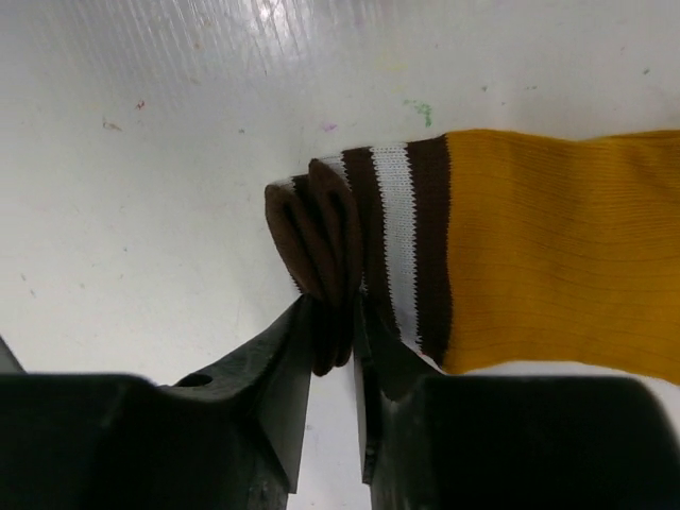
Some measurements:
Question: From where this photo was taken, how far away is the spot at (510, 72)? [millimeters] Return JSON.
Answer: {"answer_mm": 119}

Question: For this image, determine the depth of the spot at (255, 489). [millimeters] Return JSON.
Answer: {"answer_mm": 73}

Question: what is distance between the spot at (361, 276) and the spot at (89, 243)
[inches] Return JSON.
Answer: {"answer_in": 4.5}

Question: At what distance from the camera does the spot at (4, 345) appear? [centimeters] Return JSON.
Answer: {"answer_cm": 20.2}

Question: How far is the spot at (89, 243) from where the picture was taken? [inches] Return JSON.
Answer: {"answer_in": 6.6}

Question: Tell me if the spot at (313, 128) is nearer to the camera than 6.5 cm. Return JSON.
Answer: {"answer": false}

